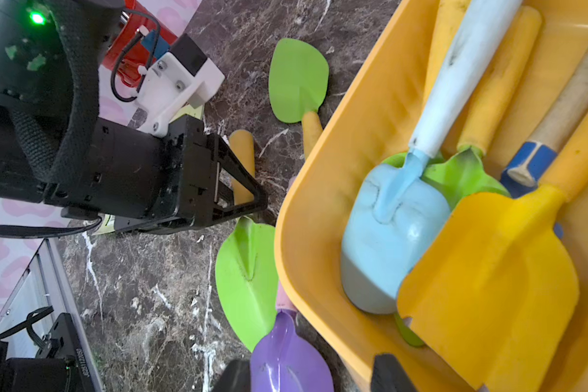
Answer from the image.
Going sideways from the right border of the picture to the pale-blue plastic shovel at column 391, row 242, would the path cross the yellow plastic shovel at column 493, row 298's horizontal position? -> yes
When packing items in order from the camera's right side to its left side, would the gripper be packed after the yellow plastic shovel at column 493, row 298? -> yes
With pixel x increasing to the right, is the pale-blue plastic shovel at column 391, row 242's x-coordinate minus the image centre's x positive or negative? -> positive
